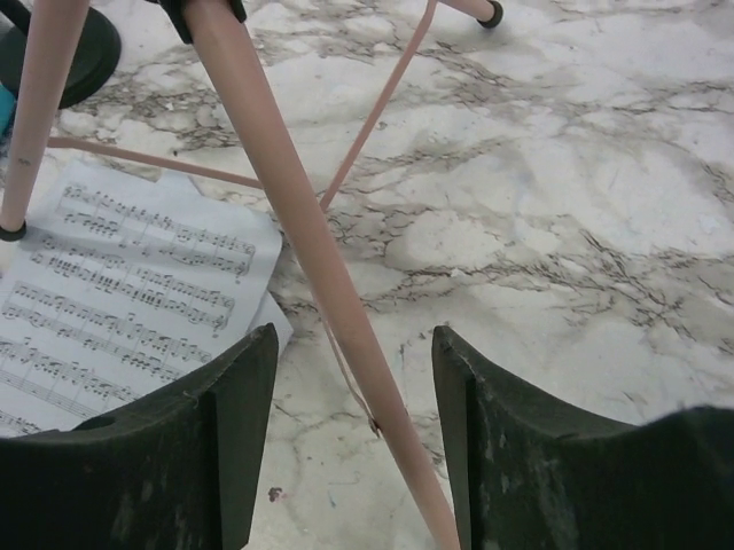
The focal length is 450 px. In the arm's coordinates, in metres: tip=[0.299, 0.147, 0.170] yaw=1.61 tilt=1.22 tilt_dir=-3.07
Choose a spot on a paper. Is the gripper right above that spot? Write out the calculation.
Paper: pixel (135, 280)
Spot straight below the gripper: (356, 341)
Gap right in the picture ≈ -0.184 m
Gap up in the picture ≈ 0.082 m
Picture right, in the arm's axes = (cos(yaw), sin(yaw)) = (cos(1.61), sin(1.61)) = (-0.039, 0.999)
Picture up, in the arm's axes = (-sin(yaw), cos(yaw)) = (-0.999, -0.039)
Move = gap right × picture right + gap up × picture up = -0.184 × (-0.039, 0.999) + 0.082 × (-0.999, -0.039) = (-0.075, -0.187) m
Target = tip + move = (0.299, 0.147) + (-0.075, -0.187) = (0.224, -0.040) m
Distance to move = √((-0.075)² + (-0.187)²) = 0.201 m
Lined up (within 0.02 m)? 0.201 ≥ 0.02, so no
